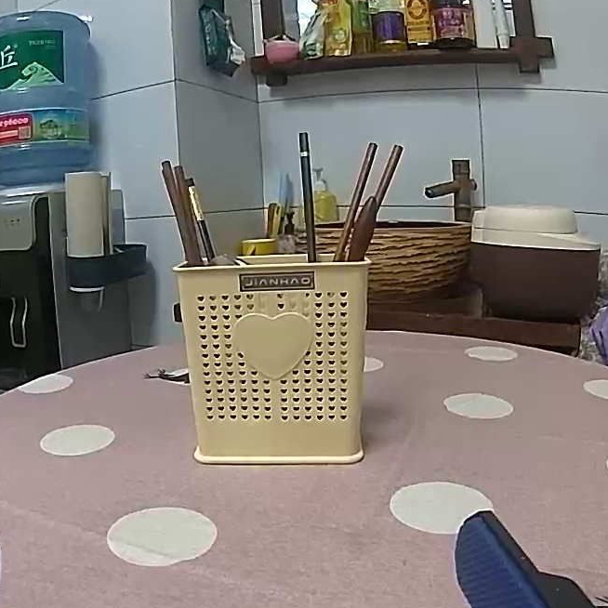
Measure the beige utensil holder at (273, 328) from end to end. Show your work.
True size ≈ 13.0 cm
Opposite edges: (188, 360), (363, 360)
Apparent size = 363 - 188 = 175 px
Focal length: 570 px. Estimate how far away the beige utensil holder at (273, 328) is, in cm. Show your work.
Distance from the camera = focal length × true size / apparent size = 570 × 13.0 / 175 = 42.3 cm
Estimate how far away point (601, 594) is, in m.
0.24
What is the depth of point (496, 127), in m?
1.19
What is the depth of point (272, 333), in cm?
41.2
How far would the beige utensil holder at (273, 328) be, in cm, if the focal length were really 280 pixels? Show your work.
Distance from the camera = focal length × true size / apparent size = 280 × 13.0 / 175 = 20.8 cm
